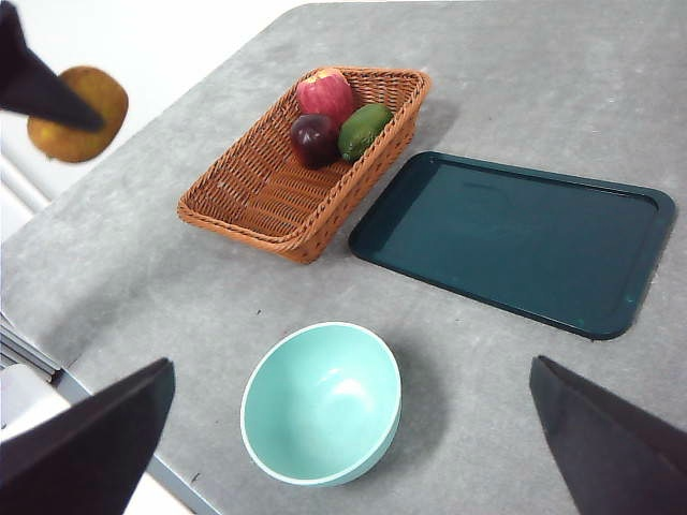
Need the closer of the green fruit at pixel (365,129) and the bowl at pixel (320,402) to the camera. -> bowl
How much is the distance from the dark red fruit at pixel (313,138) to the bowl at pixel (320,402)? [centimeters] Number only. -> 30.1
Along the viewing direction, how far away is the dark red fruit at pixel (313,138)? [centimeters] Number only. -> 55.2
